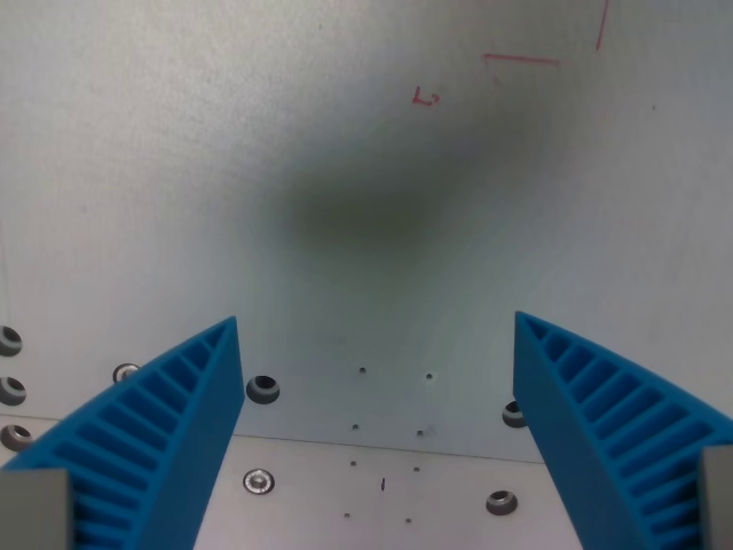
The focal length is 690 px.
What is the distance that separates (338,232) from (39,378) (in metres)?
0.175

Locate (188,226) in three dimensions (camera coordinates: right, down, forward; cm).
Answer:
(-8.6, -3.1, 33.3)

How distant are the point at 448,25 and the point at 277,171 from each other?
0.099m

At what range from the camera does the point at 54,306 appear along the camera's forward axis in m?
0.348

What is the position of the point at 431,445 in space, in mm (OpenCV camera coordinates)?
(34, 84, 379)

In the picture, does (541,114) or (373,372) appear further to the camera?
(373,372)

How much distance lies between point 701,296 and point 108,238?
292mm

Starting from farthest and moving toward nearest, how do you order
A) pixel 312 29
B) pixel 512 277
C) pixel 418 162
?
pixel 512 277, pixel 418 162, pixel 312 29

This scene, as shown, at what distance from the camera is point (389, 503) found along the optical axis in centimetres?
38.9

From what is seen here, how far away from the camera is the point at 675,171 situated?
326mm

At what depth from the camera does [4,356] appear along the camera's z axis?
359 millimetres

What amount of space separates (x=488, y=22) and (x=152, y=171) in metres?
0.164

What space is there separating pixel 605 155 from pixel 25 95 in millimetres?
262

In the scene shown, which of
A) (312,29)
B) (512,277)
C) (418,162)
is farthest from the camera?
(512,277)

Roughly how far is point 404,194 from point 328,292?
0.205 feet

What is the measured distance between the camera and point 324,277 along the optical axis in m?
0.344

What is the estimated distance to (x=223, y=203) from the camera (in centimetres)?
32.9

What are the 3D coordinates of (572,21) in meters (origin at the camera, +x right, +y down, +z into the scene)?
(0.087, -0.115, 0.300)

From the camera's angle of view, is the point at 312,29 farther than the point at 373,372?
No

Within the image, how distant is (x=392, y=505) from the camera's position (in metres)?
0.389

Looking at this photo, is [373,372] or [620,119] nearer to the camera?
[620,119]

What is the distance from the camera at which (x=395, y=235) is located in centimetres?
33.6

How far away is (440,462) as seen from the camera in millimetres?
384
